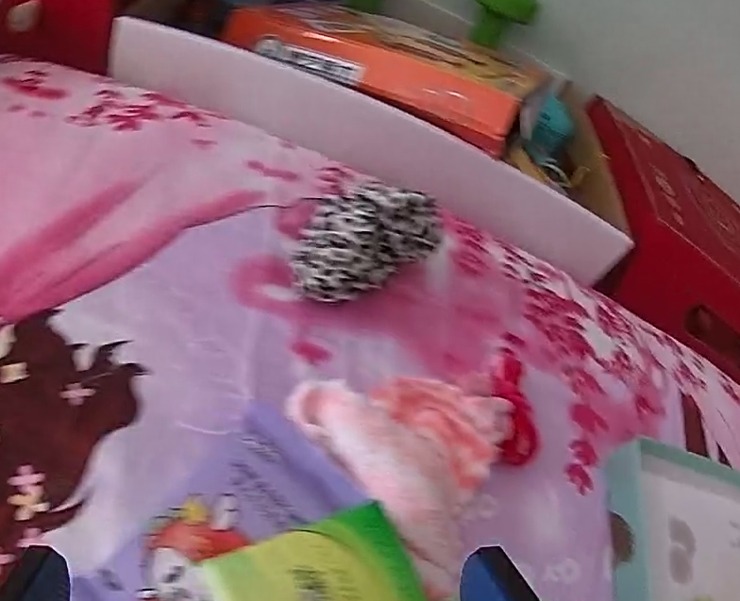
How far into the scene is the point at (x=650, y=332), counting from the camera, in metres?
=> Roughly 0.444 m
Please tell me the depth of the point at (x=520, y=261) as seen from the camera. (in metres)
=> Roughly 0.410 m
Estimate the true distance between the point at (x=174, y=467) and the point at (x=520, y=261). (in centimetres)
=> Roughly 28.7 cm
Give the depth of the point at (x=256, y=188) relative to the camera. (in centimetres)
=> Roughly 33.3 cm
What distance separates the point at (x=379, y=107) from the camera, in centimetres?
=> Roughly 38.6 cm
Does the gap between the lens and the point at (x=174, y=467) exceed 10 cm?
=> Yes
